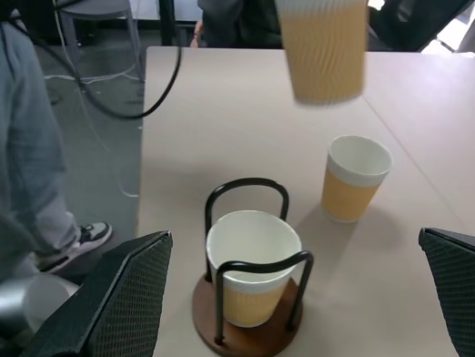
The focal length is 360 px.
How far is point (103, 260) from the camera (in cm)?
7.9
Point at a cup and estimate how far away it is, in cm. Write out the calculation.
Pixel: (359, 162)
Edge pixels: (351, 221), (363, 137)
Apparent span = √((363 - 351)² + (221 - 137)²) = 85 px
True span ≈ 9.9 cm
Depth = focal length · true span / apparent span = 360 · 9.9 / 85 = 41.9 cm
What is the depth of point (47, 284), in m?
0.466
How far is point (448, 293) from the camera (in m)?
0.090
